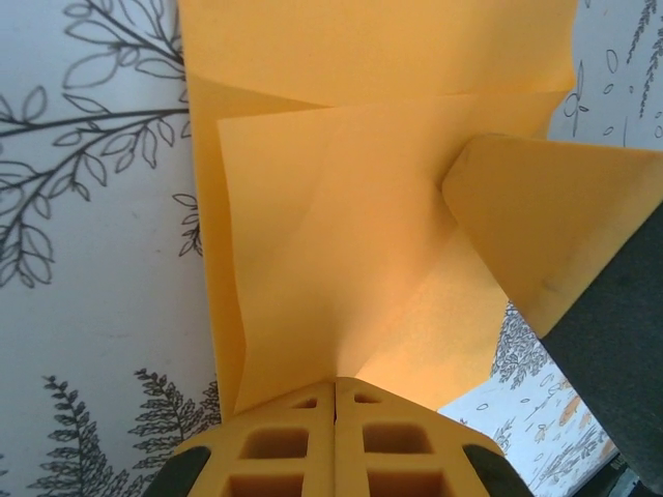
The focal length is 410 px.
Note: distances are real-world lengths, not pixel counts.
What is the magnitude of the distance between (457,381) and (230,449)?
92mm

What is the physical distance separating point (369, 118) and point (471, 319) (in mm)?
75

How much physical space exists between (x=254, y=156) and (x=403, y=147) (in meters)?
0.03

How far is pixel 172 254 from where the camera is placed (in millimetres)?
65

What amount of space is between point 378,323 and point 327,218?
3.4 centimetres

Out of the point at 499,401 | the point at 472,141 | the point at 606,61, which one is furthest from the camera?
the point at 499,401

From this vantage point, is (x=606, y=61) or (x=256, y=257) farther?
(x=606, y=61)

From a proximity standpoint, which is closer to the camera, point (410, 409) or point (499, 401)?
point (410, 409)

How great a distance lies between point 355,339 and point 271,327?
0.078 feet

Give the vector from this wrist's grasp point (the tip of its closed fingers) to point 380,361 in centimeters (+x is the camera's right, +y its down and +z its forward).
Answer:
(1.2, -0.6, 1.1)

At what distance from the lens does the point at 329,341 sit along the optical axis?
3.58 inches

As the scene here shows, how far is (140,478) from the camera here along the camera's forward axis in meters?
0.08

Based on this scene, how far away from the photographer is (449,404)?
13.8 cm

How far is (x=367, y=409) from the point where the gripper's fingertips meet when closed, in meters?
0.02

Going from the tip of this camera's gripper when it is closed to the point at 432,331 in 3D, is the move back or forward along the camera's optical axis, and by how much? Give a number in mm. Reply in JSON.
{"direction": "forward", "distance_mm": 20}

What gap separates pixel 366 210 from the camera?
3.26 inches

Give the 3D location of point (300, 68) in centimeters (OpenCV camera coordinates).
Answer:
(-0.4, -2.9, 6.5)

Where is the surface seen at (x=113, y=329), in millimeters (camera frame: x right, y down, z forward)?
(-34, 13, 64)

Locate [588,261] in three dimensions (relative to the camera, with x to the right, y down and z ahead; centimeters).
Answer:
(4.2, 0.2, 6.5)

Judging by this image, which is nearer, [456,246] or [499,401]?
[456,246]

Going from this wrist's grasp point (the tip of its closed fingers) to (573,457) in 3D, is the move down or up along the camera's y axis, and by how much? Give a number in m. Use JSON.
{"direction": "down", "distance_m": 0.101}

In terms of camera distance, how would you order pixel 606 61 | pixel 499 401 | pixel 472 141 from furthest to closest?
1. pixel 499 401
2. pixel 606 61
3. pixel 472 141

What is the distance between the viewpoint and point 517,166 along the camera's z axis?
0.08m

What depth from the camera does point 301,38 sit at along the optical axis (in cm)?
6.4

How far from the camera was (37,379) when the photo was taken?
0.197ft

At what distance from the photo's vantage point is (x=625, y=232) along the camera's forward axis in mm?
63

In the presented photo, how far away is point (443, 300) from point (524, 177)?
0.04m
